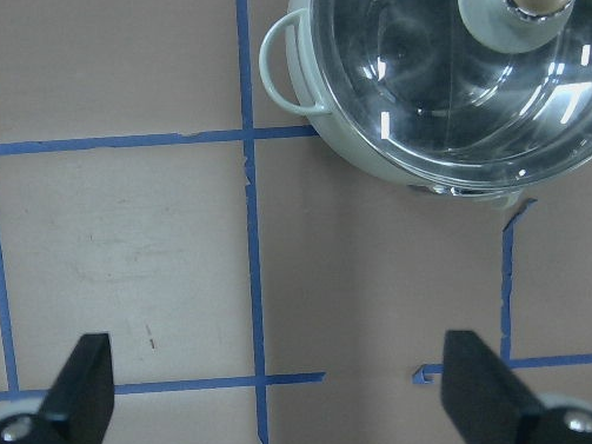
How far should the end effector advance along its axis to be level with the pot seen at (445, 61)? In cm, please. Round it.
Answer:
~31 centimetres
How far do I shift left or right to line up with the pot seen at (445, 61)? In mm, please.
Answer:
right 147 millimetres
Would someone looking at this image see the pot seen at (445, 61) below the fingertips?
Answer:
no
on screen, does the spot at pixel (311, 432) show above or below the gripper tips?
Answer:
below
